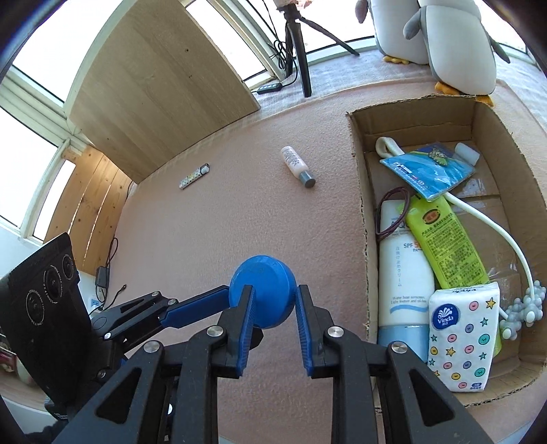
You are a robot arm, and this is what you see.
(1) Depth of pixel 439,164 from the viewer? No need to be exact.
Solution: Approx. 15 cm.
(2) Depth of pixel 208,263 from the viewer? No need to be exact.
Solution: Approx. 29 cm.
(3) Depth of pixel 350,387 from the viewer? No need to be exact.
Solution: Approx. 5 cm.
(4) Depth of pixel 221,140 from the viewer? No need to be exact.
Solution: Approx. 42 cm.
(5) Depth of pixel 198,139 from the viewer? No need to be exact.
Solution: Approx. 47 cm.
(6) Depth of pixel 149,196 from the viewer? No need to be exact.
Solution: Approx. 53 cm.
